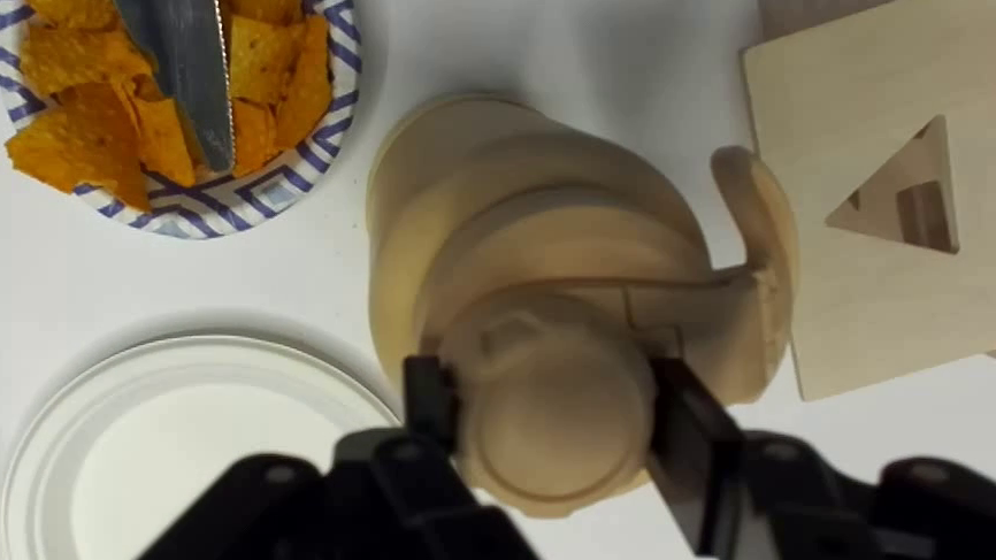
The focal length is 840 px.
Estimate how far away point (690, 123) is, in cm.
40.0
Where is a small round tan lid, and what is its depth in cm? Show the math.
Location: (556, 380)
Opposite edges: (535, 294), (570, 513)
Apparent size = sqrt((570 - 535)**2 + (513 - 294)**2) = 222 px
Real size ~ 4.3 cm
Depth = focal length * real size / apparent size = 840 * 4.3 / 222 = 16.3 cm
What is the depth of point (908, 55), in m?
0.267
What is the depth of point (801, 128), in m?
0.273
